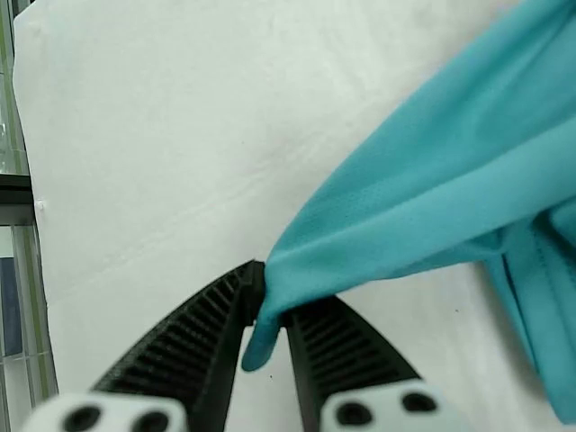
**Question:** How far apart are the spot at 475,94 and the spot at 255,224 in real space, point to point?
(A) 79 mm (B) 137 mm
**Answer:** B

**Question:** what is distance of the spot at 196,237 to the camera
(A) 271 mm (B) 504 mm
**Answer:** A

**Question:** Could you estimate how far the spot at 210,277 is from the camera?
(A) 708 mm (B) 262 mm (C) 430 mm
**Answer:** B

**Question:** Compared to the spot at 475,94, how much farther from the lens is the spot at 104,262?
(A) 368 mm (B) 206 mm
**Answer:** B

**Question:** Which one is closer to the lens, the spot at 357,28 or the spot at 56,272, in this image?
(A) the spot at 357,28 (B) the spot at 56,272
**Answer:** A

